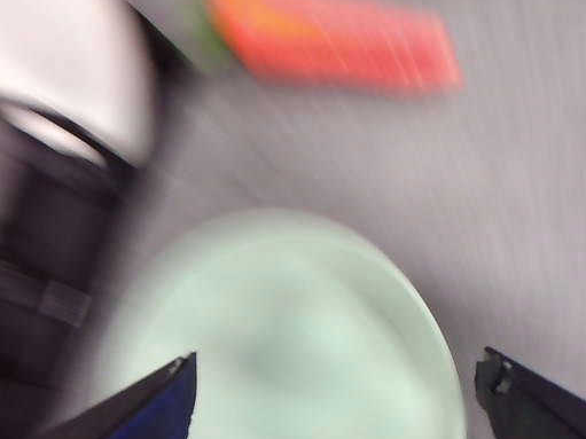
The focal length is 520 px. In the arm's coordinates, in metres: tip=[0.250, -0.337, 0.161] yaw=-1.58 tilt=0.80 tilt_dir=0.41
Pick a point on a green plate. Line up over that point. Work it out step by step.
Green plate: at (328, 426)
Going straight down, the gripper lands at: (449, 407)
Error right in the picture: about -0.064 m
Error up in the picture: about -0.008 m
Picture right, in the arm's axes = (cos(yaw), sin(yaw)) = (cos(-1.58), sin(-1.58)) = (-0.009, -1.000)
Picture up, in the arm's axes = (-sin(yaw), cos(yaw)) = (1.000, -0.009)
Move = error right * picture right + error up * picture up = -0.064 * (-0.009, -1.000) + (-0.008) * (1.000, -0.009) = (-0.007, 0.064) m
Goal = tip + move = (0.250, -0.337) + (-0.007, 0.064) = (0.243, -0.273) m
Length of the move = sqrt((-0.007)^2 + 0.064^2) = 0.064 m
Lined up before the move (within 0.02 m)? 0.064 >= 0.02, so no
